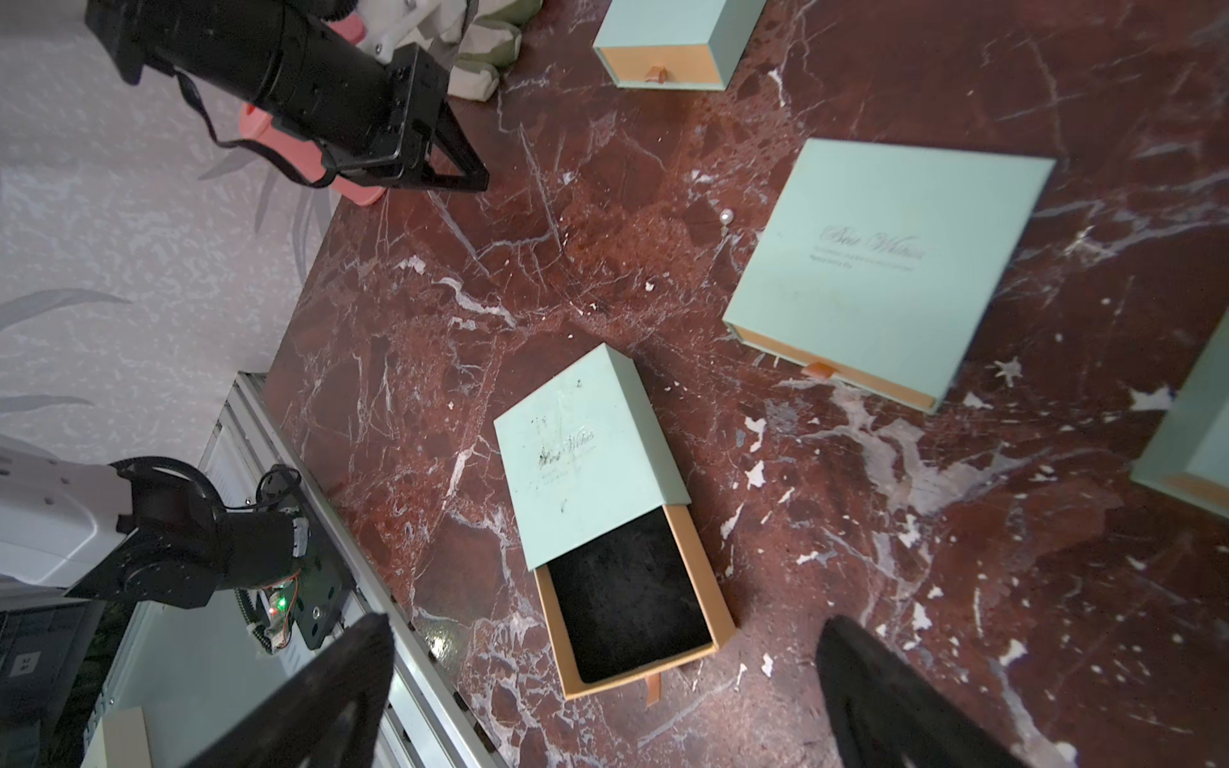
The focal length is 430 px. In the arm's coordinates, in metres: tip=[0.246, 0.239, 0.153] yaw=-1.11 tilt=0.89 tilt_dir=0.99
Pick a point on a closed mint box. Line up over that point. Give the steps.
Closed mint box: pixel (884, 266)
Going straight down, the gripper lands at: (758, 570)
Error right in the image ≈ 0.069 m
Error up in the image ≈ 0.117 m
Image right, in the arm's axes = (cos(yaw), sin(yaw)) = (cos(-1.11), sin(-1.11)) = (0.445, -0.896)
Image up, in the arm's axes = (-sin(yaw), cos(yaw)) = (0.896, 0.445)
Move = error right × image right + error up × image up = 0.069 × (0.445, -0.896) + 0.117 × (0.896, 0.445) = (0.136, -0.010) m
Goal = tip + move = (0.246, 0.239) + (0.136, -0.010) = (0.382, 0.229) m
Length of the move = √(0.136² + (-0.010)²) = 0.136 m
Lined up to begin with (within 0.02 m)? 0.136 ≥ 0.02, so no
